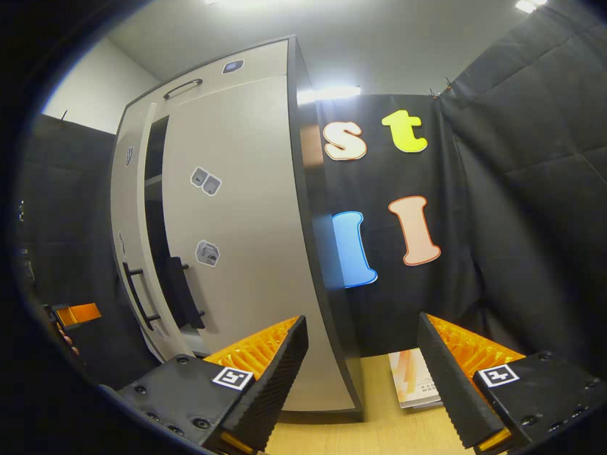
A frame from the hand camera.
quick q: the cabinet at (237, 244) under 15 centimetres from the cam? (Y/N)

N

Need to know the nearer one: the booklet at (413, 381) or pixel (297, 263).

pixel (297, 263)

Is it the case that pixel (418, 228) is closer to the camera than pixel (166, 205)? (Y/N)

N

